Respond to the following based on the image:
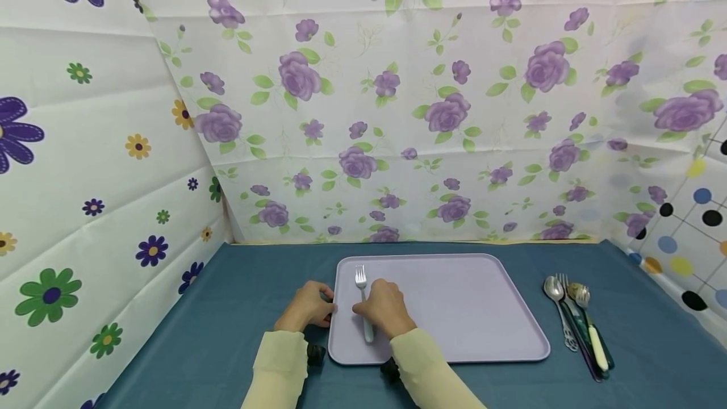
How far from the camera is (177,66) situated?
460mm

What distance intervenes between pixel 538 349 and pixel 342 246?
1.540ft

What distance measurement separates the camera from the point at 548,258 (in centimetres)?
67.4

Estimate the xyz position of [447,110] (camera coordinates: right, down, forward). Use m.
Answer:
(0.161, -0.206, 0.547)

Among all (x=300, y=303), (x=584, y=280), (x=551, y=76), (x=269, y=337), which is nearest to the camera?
(x=269, y=337)

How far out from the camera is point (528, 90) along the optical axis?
20.61 inches

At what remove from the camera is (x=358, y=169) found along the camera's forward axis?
2.033 feet

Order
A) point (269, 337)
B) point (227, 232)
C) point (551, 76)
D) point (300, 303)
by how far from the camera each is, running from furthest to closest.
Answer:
point (227, 232), point (551, 76), point (300, 303), point (269, 337)

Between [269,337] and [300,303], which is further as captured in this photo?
[300,303]

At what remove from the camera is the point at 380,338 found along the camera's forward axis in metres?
0.496

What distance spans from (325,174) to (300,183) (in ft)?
0.209

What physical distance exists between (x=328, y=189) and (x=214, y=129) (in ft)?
0.859

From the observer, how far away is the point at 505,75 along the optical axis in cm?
51.0

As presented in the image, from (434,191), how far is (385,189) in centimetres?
11.6

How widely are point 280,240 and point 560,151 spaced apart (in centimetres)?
70.0

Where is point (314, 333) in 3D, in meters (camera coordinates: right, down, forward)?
(-0.091, 0.255, 0.499)

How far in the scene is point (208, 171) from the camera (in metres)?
0.594

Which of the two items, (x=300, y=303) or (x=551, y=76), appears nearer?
(x=300, y=303)

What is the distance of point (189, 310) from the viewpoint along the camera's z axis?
1.831 feet

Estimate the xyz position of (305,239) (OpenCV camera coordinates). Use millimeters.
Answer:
(-161, 101, 743)

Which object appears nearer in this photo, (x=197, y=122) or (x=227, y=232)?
(x=197, y=122)

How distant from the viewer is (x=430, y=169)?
2.028ft

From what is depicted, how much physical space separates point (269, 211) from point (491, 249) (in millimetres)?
568
